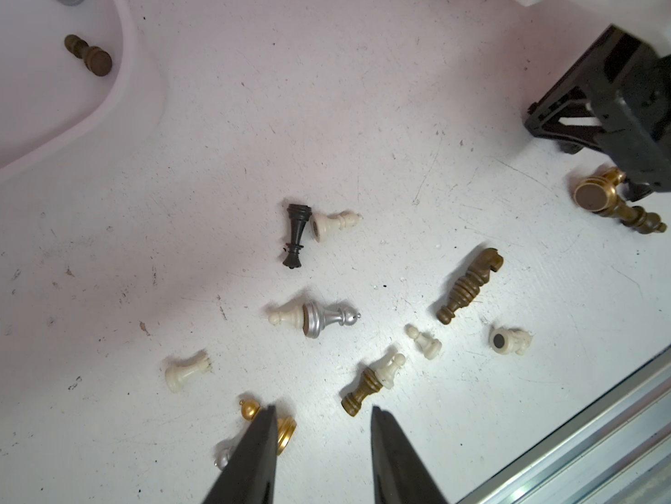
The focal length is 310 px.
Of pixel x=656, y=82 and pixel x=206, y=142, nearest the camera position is pixel x=656, y=82.
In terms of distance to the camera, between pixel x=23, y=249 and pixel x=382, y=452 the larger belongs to pixel x=23, y=249.
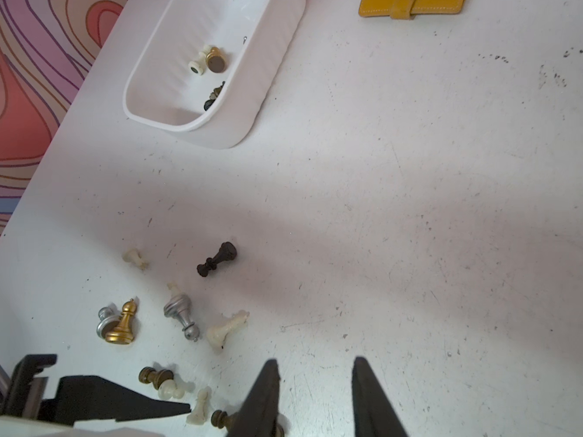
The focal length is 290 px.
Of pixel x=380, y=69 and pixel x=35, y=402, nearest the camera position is pixel x=35, y=402.
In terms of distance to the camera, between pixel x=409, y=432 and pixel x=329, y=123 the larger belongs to pixel x=329, y=123.
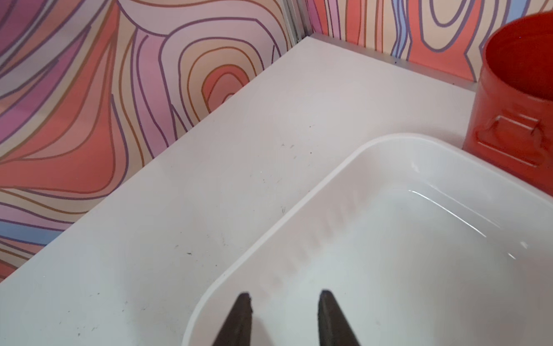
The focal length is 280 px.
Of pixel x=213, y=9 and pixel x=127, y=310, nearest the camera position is pixel x=127, y=310.
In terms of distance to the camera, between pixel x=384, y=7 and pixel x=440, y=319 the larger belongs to pixel x=384, y=7.
